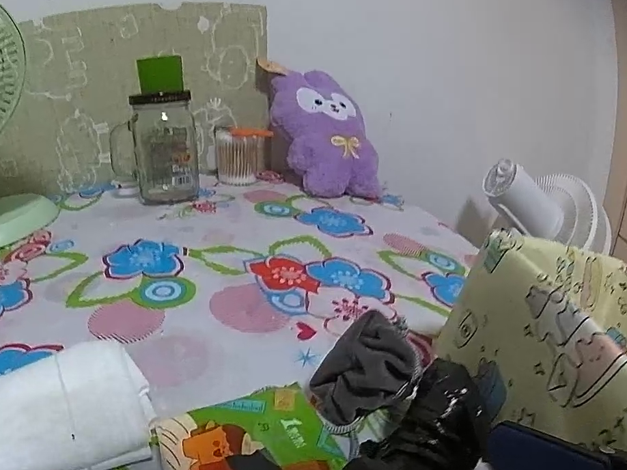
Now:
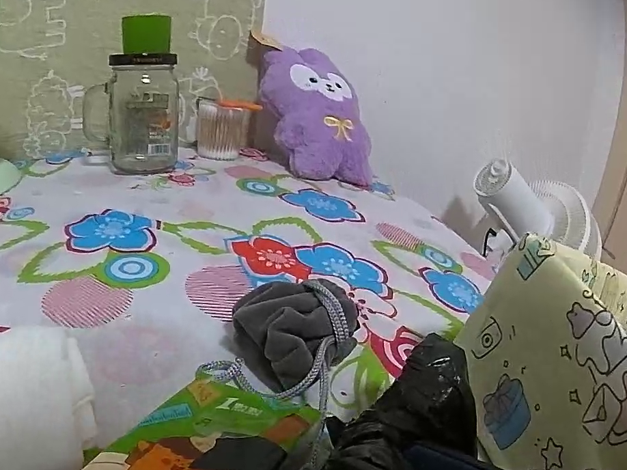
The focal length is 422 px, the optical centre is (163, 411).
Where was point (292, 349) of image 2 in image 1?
moved
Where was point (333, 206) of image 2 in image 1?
[343, 222]
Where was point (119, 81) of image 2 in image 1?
[140, 120]
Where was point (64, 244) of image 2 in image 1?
[103, 272]
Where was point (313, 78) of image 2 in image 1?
[318, 100]
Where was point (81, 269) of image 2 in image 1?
[120, 294]
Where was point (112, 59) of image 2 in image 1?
[131, 99]
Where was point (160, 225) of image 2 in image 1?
[186, 252]
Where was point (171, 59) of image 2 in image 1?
[185, 96]
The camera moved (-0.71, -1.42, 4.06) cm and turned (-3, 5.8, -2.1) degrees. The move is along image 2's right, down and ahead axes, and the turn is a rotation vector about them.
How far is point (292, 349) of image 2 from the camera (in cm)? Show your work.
Match in image 1: it moved, so can't triangulate
Depth ≈ 17.3 cm
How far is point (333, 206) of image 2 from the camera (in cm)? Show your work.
Match in image 1: (343, 222)
Lens distortion: too large to triangulate
Depth ≈ 36.4 cm
